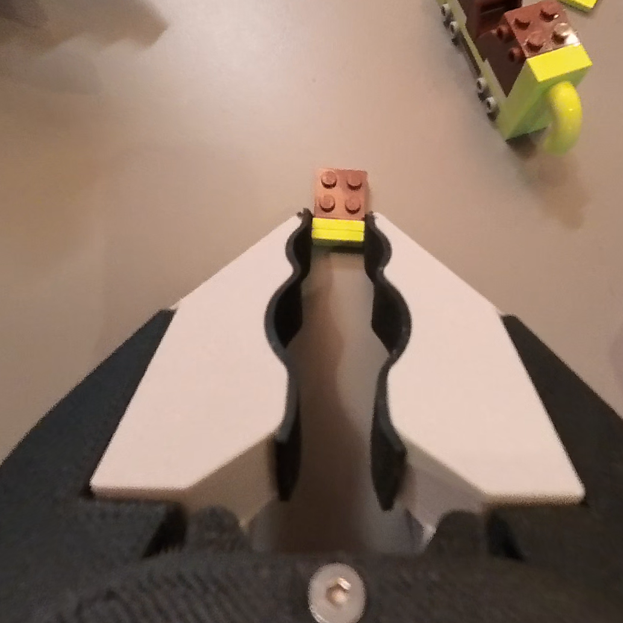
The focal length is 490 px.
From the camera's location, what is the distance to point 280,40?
16.7 cm

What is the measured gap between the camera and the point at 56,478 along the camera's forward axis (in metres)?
0.07

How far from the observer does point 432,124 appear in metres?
0.16

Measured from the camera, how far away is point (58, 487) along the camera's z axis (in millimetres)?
69

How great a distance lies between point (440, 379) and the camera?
8.0 cm

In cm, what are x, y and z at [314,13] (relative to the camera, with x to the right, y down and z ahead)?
(0.2, -11.1, 16.8)

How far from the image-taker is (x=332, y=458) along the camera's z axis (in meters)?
0.14

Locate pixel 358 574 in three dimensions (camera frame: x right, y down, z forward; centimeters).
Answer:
(0.5, 2.7, 5.5)

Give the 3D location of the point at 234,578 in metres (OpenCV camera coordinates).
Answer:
(-0.008, 0.027, 0.055)

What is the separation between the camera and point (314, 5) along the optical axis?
0.17 m

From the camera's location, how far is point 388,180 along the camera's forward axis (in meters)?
0.15

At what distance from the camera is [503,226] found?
149 millimetres
